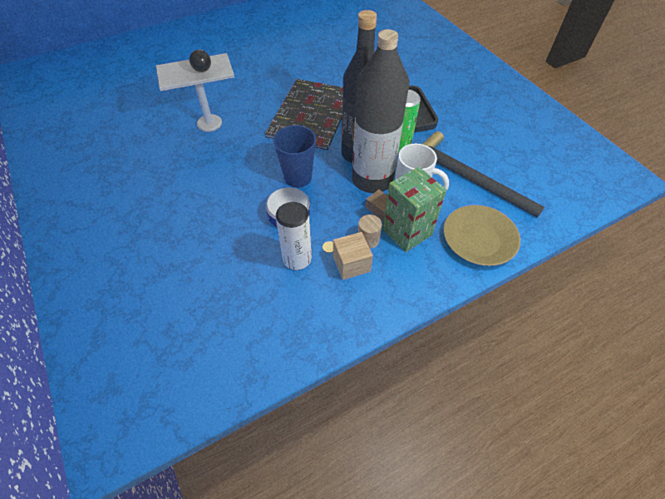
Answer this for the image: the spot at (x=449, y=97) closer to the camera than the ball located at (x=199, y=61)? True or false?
False.
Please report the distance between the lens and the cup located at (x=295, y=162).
About 837 mm.
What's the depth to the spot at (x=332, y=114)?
About 1030 mm.
